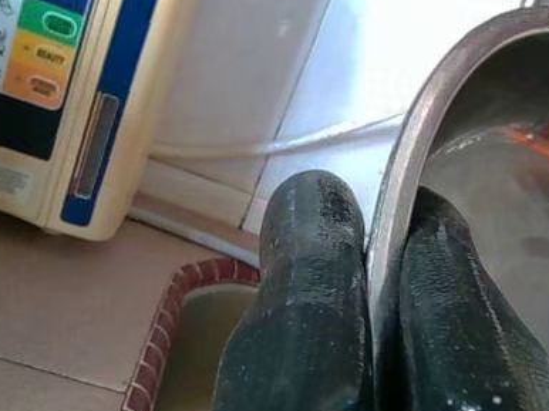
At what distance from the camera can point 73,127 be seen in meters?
0.353

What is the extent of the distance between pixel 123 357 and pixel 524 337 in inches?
11.52

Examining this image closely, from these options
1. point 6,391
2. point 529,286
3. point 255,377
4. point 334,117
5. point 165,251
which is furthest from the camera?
point 334,117

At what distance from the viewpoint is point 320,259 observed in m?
0.074

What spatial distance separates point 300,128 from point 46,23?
0.247 meters

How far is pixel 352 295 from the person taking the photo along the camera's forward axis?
0.225ft

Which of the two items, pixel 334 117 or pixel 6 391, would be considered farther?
pixel 334 117

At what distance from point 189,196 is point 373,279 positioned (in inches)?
18.59

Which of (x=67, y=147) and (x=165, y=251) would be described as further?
(x=165, y=251)

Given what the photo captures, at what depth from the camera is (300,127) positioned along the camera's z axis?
52.2 cm

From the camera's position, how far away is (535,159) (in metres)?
0.168

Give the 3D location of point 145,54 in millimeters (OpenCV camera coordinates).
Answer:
(-76, -89, 344)

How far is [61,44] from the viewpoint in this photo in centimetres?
33.6

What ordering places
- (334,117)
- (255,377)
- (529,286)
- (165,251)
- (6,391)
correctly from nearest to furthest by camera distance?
(255,377), (529,286), (6,391), (165,251), (334,117)

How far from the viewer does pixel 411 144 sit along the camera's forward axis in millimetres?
83

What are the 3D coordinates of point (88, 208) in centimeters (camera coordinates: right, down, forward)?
(-11.6, 0.2, 37.2)

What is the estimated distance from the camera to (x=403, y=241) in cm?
7.7

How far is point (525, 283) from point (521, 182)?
0.097ft

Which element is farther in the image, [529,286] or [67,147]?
[67,147]

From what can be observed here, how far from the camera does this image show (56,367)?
0.299m

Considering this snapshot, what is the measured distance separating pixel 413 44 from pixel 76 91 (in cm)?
29.8

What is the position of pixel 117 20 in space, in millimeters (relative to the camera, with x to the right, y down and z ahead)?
(-90, -106, 334)

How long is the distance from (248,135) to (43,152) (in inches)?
8.06
